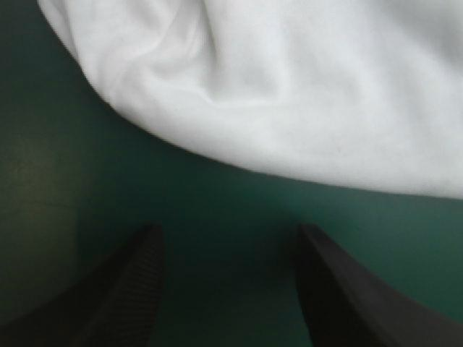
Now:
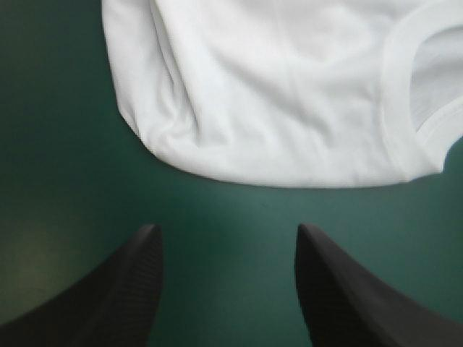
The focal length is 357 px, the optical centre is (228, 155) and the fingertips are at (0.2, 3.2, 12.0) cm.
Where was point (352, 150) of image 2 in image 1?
out of view
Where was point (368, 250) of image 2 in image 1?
out of view
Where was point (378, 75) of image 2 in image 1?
out of view
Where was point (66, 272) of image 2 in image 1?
out of view
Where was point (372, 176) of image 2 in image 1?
out of view
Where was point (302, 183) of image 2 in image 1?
[425, 189]
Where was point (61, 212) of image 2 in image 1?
out of view
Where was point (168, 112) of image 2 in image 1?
[150, 16]
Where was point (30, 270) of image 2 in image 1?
out of view
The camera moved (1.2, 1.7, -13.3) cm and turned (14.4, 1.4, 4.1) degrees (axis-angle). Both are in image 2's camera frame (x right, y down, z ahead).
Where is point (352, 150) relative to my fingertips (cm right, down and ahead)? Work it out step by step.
Same point in image 1: out of view, so can't triangulate
Depth by eye ≈ 24.9 cm
Right of the camera = (x - centre x) * depth / focal length = (352 - 228) * 24.9 / 357 = 8.6 cm
Down from the camera = (y - centre y) * depth / focal length = (150 - 155) * 24.9 / 357 = -0.3 cm
From the fingertips = (right, down, depth) - fingertips = (8.6, -0.3, 24.9) - (0.2, 3.2, 12.0) = (8.4, -3.5, 12.9) cm
Is that point where the fingertips would close? no
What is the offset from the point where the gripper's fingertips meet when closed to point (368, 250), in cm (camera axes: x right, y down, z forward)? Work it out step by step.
Same point in image 1: out of view, so can't triangulate
Depth by eye ≈ 25.3 cm
Right of the camera = (x - centre x) * depth / focal length = (368 - 228) * 25.3 / 357 = 9.9 cm
Down from the camera = (y - centre y) * depth / focal length = (250 - 155) * 25.3 / 357 = 6.7 cm
From the fingertips = (right, down, depth) - fingertips = (9.9, 6.7, 25.3) - (0.2, 3.2, 12.0) = (9.7, 3.5, 13.3) cm
Is that point where the fingertips would close? no
